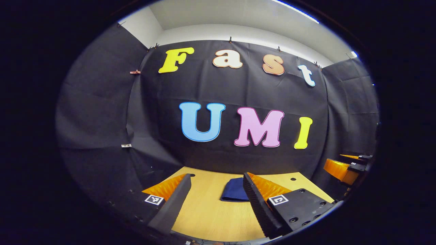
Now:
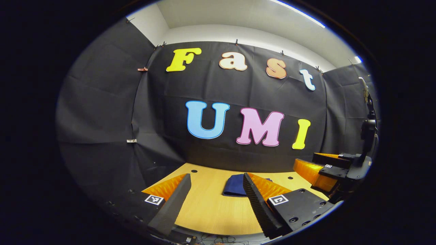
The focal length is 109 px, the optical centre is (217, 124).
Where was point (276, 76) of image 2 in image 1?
[273, 72]
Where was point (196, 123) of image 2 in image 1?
[191, 125]
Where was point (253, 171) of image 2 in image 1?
[254, 173]
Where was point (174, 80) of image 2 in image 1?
[167, 81]
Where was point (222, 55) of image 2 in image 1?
[216, 53]
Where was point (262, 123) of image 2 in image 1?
[261, 123]
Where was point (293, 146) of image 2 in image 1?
[295, 146]
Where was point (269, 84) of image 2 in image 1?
[267, 82]
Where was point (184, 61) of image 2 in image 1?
[177, 61]
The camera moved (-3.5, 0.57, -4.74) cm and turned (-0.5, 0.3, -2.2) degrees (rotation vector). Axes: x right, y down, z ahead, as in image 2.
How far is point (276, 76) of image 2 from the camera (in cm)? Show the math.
Match in image 1: (273, 72)
Lens distortion: too large to triangulate
Estimated depth ≈ 74.9 cm
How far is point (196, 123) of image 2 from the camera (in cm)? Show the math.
Match in image 1: (191, 125)
Lens distortion: small
Corrected for the turn = (191, 125) rotated by (0.5, -0.3, 2.2) degrees = (190, 123)
Disparity in x = 190 − 196 = -6 px, too small to triangulate
Estimated depth ≈ 85.0 cm
